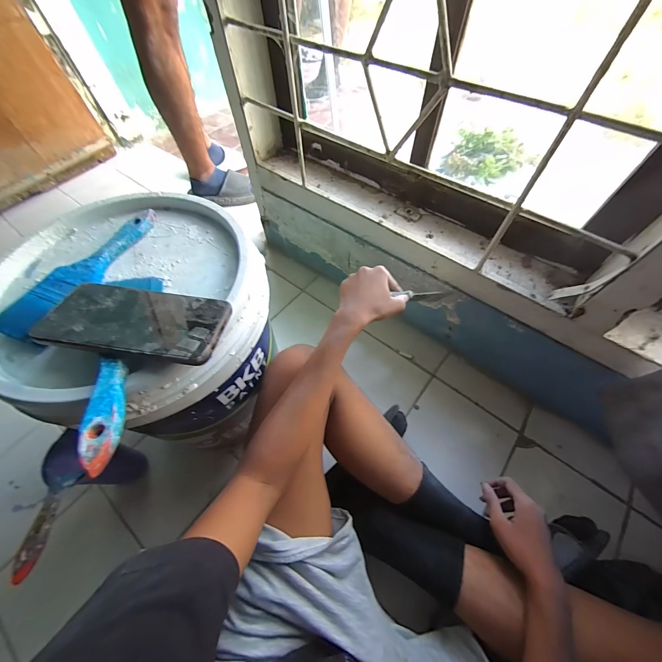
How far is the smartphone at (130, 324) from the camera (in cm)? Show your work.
Edges: (48, 313), (221, 336)
Actual size across the view ≈ 16.2 cm
Apparent size = sqrt((221 - 48)^2 + (336 - 313)^2) = 175 px
Focal length ≈ 290 px
Distance = focal length * actual size / apparent size = 290 * 16.2 / 175 = 26.8 cm
